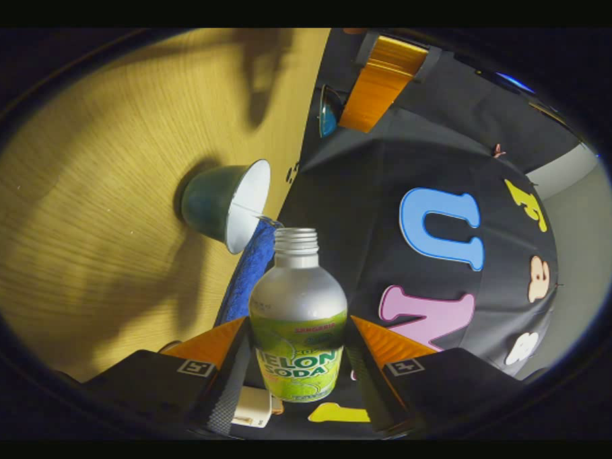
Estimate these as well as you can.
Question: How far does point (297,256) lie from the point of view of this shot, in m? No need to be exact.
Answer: Looks like 0.12m.

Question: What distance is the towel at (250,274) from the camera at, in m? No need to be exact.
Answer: Around 0.33m.

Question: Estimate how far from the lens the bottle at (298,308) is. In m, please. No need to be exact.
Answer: About 0.10m from the camera.

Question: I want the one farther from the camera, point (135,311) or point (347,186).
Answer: Point (347,186), I'd say.

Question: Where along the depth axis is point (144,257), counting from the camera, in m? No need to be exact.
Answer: 0.11m or so.

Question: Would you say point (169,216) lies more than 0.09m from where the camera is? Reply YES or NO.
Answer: YES

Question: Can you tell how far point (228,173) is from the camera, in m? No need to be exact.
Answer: I'd estimate 0.14m.

